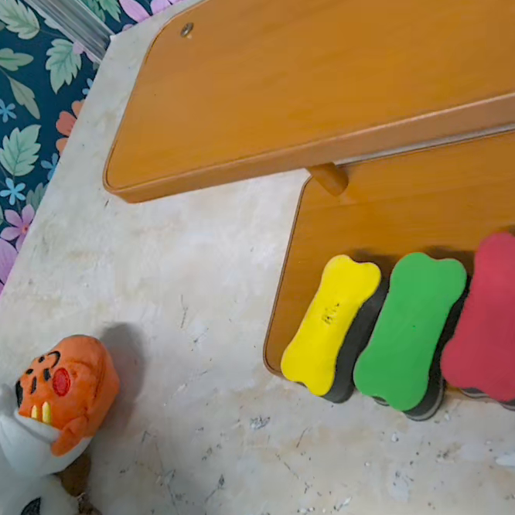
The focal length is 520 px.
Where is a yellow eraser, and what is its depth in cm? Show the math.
Location: (348, 280)
Opposite edges: (310, 390), (350, 258)
Size in pixels = √((350 − 310)² + (390 − 258)²) = 138 px
Real size ≈ 7.0 cm
Depth = focal length × real size ÷ size in pixels = 520 × 7.0 ÷ 138 = 26.4 cm
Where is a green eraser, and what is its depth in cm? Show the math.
Location: (399, 376)
Opposite edges: (389, 405), (445, 259)
Size in pixels = √((445 − 389)² + (405 − 259)²) = 156 px
Real size ≈ 7.0 cm
Depth = focal length × real size ÷ size in pixels = 520 × 7.0 ÷ 156 = 23.3 cm
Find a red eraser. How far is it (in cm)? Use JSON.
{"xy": [487, 354], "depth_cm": 21.9}
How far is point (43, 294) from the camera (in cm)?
55.7
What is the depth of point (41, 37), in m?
0.768
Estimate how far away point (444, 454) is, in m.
0.243
